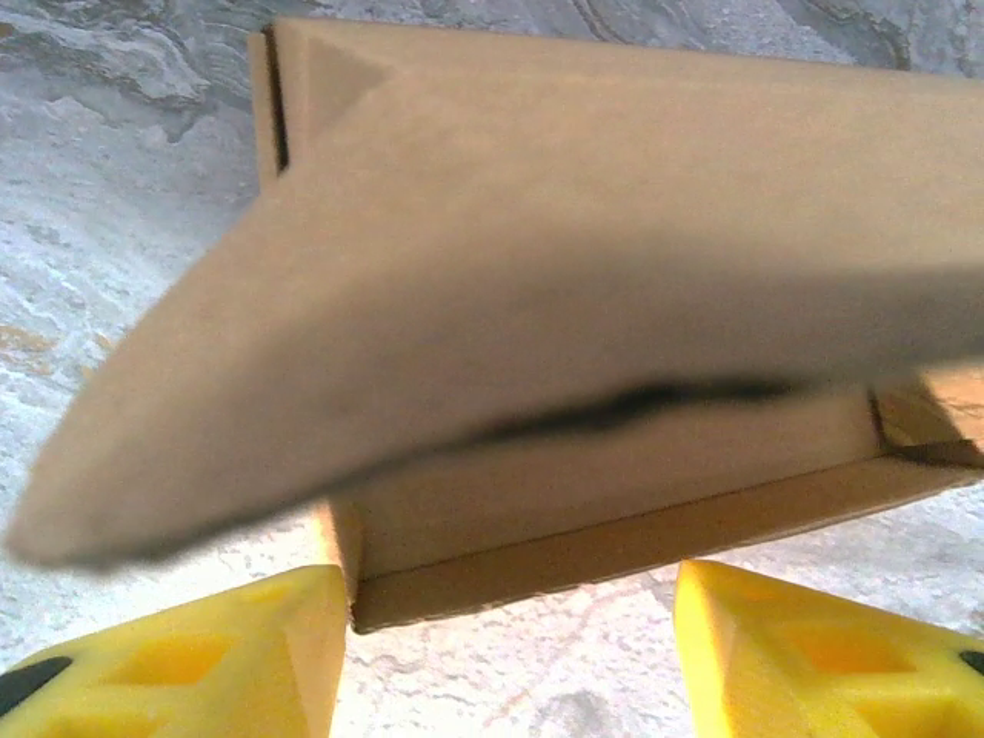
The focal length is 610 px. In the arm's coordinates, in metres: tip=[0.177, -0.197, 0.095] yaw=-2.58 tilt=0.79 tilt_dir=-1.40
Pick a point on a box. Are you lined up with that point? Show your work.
Box: pixel (472, 531)
Going straight down, the gripper lands at: (407, 572)
Error right in the picture ≈ 0.019 m
Error up in the picture ≈ 0.011 m
Picture right, in the arm's axes = (cos(yaw), sin(yaw)) = (cos(-2.58), sin(-2.58)) = (-0.846, -0.533)
Picture up, in the arm's axes = (-sin(yaw), cos(yaw)) = (0.533, -0.846)
Move = error right * picture right + error up * picture up = 0.019 * (-0.846, -0.533) + 0.011 * (0.533, -0.846) = (-0.010, -0.019) m
New position = tip + move = (0.177, -0.197) + (-0.010, -0.019) = (0.167, -0.216) m
Length of the move = sqrt((-0.010)^2 + (-0.019)^2) = 0.021 m
Lined up (within 0.02 m)? 0.021 >= 0.02, so no
